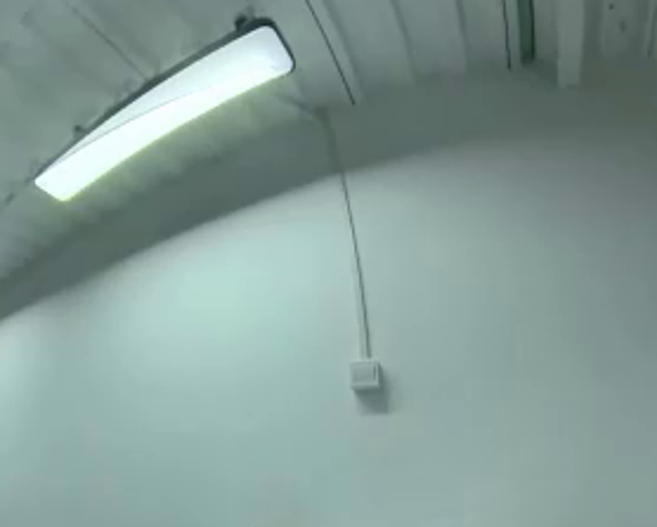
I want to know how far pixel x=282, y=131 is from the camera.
Approx. 1.907 meters
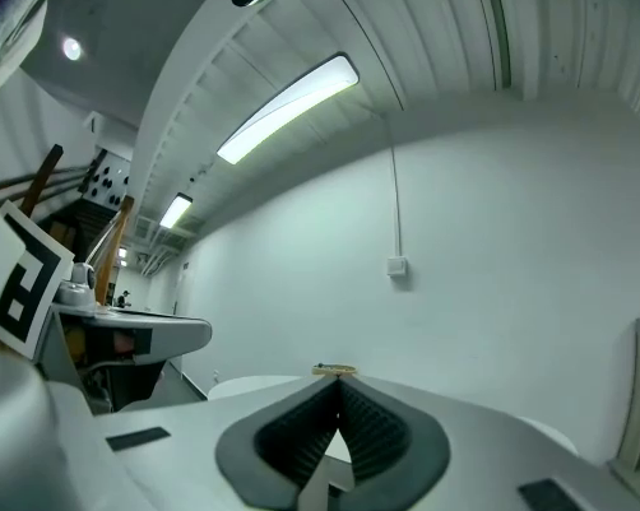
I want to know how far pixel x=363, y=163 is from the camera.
Approx. 1.131 meters
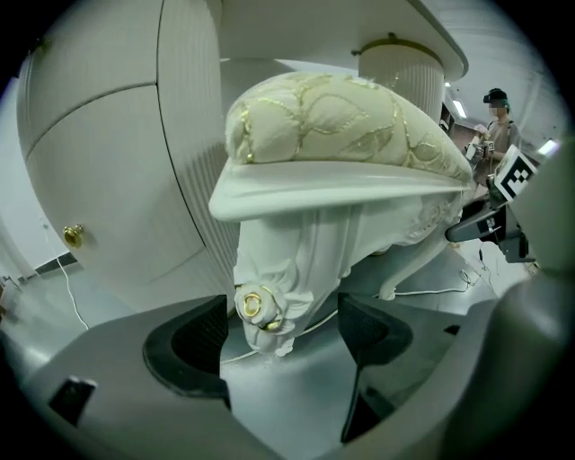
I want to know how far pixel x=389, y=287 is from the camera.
Approx. 0.326 meters
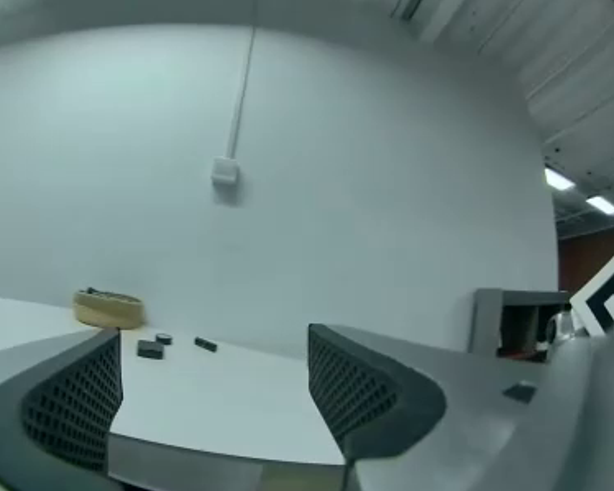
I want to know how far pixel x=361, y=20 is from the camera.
Approx. 1.169 meters
